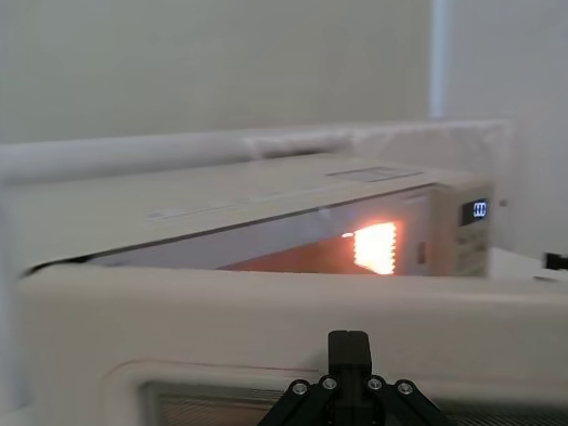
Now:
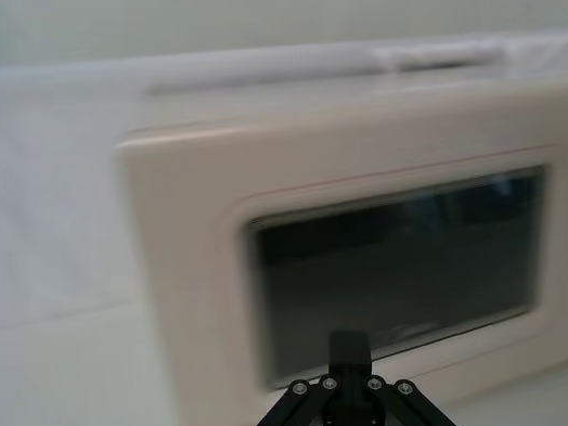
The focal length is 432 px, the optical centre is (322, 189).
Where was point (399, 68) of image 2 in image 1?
[263, 156]
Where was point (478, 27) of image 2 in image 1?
[324, 115]
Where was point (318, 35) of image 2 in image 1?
[182, 119]
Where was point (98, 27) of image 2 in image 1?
out of view
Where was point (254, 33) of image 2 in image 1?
[116, 116]
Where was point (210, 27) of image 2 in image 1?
[68, 110]
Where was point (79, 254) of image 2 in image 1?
out of view
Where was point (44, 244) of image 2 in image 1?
out of view
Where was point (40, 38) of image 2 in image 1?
out of view
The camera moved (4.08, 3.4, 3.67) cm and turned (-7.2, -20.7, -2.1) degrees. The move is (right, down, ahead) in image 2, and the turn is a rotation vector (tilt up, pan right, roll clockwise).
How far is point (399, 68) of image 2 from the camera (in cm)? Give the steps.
Same point in image 1: (263, 156)
Lens distortion: small
Without the rotation = (263, 156) rotated by (7.2, 20.7, 2.1) degrees = (424, 100)
Shift in y = 100 − 68 = 32 px
Pixels from centre = 100 − 189 = -89 px
Depth = (focal length × move down − pixels from centre × move ahead) ÷ shift = (432 × 3.4 − (-89) × 3.67) ÷ 32 = (1468.8 − (-326.63)) ÷ 32 = 1795.43 ÷ 32 = 56.1 cm
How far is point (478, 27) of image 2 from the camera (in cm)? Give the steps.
Same point in image 1: (324, 115)
Lens distortion: small
Without the rotation = (324, 115) rotated by (7.2, 20.7, 2.1) degrees = (495, 53)
Shift in y = 53 − 27 = 26 px
Pixels from centre = 53 − 189 = -136 px
Depth = (focal length × move down − pixels from centre × move ahead) ÷ shift = (432 × 3.4 − (-136) × 3.67) ÷ 26 = (1468.8 − (-499.12)) ÷ 26 = 1967.92 ÷ 26 = 75.7 cm
